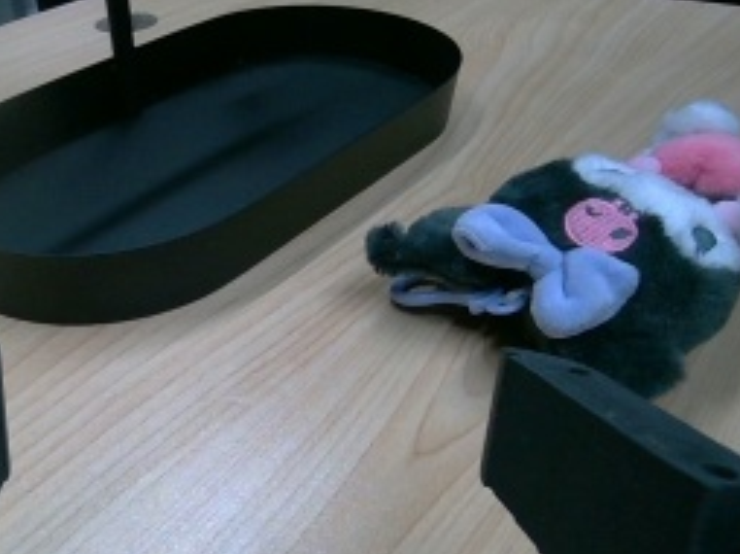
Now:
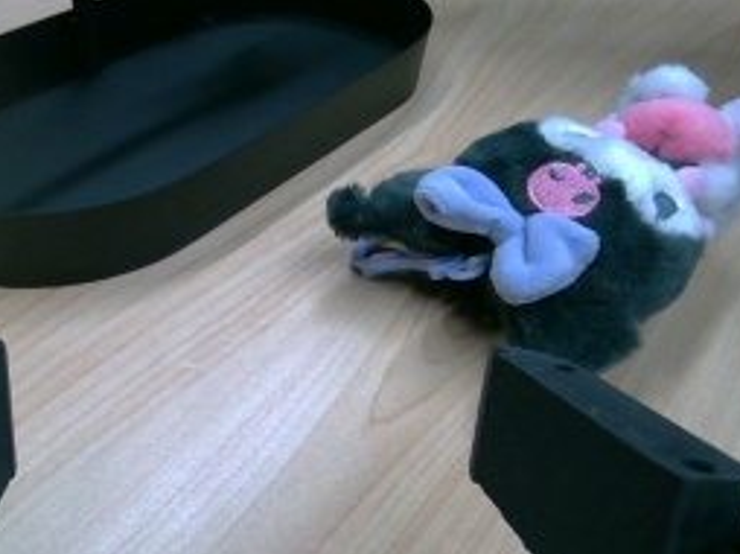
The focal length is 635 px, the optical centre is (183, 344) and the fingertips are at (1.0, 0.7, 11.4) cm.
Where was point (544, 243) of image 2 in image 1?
[584, 278]
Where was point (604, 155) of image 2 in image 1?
[640, 191]
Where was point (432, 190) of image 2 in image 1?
[470, 228]
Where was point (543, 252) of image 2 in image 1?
[582, 286]
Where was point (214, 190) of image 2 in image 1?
[254, 229]
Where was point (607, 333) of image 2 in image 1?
[650, 366]
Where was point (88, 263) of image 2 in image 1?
[134, 301]
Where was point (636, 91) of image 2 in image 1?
[669, 127]
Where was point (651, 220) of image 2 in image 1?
[690, 253]
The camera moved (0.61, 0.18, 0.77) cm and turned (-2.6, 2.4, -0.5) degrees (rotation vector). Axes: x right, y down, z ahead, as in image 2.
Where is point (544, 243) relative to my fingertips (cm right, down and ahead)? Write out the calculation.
In image 1: (584, 278)
Lens distortion: small
Corrected for the turn = (584, 278) rotated by (2.6, -2.4, 0.5) degrees = (550, 254)
Shift in y = 254 − 243 = 11 px
Pixels from centre = 254 − 344 = -90 px
Depth = (focal length × move down − pixels from centre × move ahead) / shift = (635 × 0.18 − (-90) × 0.77) / 11 = (114.3 − (-69.3)) / 11 = 183.6 / 11 = 16.7 cm
Right of the camera = (x − centre x) × depth / focal length = (544 − 183) × 16.7 / 635 = 9.5 cm
Down from the camera = (y − centre y) × depth / focal length = (243 − 344) × 16.7 / 635 = -2.7 cm
Offset = (right, down, depth) − fingertips = (9.5, -2.7, 16.7) − (1.0, 0.7, 11.4) = (8.5, -3.4, 5.3) cm
Between the fingers? no
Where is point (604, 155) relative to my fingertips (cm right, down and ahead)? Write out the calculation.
In image 1: (640, 191)
Lens distortion: small
Corrected for the turn = (640, 191) rotated by (2.6, -2.4, 0.5) degrees = (607, 169)
Shift in y = 169 − 155 = 14 px
Pixels from centre = 169 − 344 = -175 px
Depth = (focal length × move down − pixels from centre × move ahead) / shift = (635 × 0.18 − (-175) × 0.77) / 14 = (114.3 − (-134.75)) / 14 = 249.05 / 14 = 17.8 cm
Right of the camera = (x − centre x) × depth / focal length = (604 − 183) × 17.8 / 635 = 11.8 cm
Down from the camera = (y − centre y) × depth / focal length = (155 − 344) × 17.8 / 635 = -5.3 cm
Offset = (right, down, depth) − fingertips = (11.8, -5.3, 17.8) − (1.0, 0.7, 11.4) = (10.8, -6.0, 6.4) cm
Between the fingers? no
